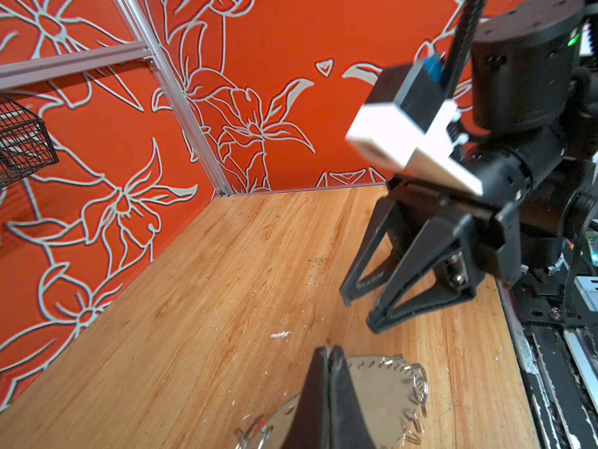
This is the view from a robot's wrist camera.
Which is the closer of the two, the spot at x=113, y=372 or the spot at x=564, y=287? Answer in a sentence.
Answer: The spot at x=564, y=287 is nearer the lens.
Which has the larger distance to the camera, the spot at x=264, y=121 or the spot at x=323, y=245? Answer in a sentence.
Answer: It's the spot at x=264, y=121.
In three-dimensional space, how far apart are the spot at x=323, y=245 and the spot at x=459, y=321? Report lengths in meters. Tell me briefly.
Answer: Close to 0.261 m.
